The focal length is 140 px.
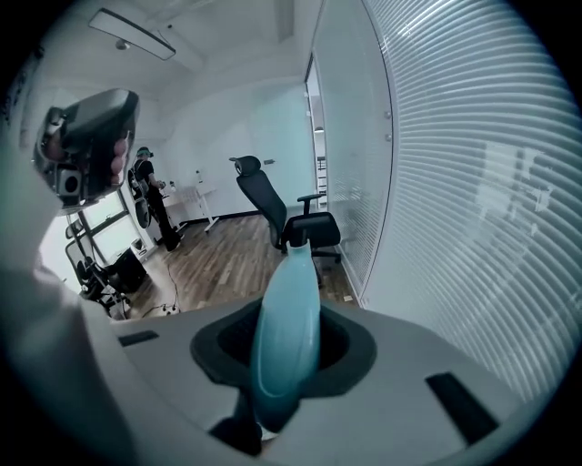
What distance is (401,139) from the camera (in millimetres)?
408

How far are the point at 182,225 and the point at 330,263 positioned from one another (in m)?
3.503

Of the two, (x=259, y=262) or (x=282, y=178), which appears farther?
(x=282, y=178)

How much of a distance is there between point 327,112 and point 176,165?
311.5 cm

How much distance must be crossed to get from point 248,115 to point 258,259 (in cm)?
247.7

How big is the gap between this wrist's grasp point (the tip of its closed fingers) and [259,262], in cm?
156.2

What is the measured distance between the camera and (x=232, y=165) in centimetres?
239.3

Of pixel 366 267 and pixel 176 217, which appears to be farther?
pixel 176 217

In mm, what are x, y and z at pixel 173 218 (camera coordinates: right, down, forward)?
(-2806, -235, 2668)

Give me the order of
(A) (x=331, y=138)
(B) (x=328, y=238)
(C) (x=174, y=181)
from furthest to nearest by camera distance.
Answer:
(C) (x=174, y=181)
(A) (x=331, y=138)
(B) (x=328, y=238)

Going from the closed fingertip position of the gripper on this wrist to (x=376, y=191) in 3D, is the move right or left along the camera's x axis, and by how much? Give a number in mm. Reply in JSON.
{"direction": "right", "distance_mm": 481}

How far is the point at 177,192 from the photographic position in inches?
81.02

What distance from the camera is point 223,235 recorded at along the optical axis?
228.8 centimetres

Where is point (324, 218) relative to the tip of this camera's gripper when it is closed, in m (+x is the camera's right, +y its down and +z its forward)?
(0.230, -0.118, 0.778)

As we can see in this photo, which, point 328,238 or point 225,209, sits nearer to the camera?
point 328,238

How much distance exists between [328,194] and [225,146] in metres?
2.141

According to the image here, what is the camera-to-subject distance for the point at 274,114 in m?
1.984

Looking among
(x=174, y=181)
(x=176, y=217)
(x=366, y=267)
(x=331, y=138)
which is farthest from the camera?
(x=176, y=217)

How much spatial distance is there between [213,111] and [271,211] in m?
2.599

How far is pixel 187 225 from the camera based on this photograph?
2957mm

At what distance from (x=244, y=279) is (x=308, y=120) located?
2.682 m

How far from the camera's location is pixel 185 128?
198.5 centimetres

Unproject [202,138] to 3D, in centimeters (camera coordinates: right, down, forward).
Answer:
(-173.6, -177.2, 211.9)

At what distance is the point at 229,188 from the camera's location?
8.569ft

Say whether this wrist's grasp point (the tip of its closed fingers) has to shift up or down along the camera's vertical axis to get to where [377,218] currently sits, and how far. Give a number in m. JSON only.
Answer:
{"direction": "up", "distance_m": 0.108}

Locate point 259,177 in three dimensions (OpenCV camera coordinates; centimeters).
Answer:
(-27.6, -45.4, 116.0)

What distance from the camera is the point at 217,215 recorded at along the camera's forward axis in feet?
9.431
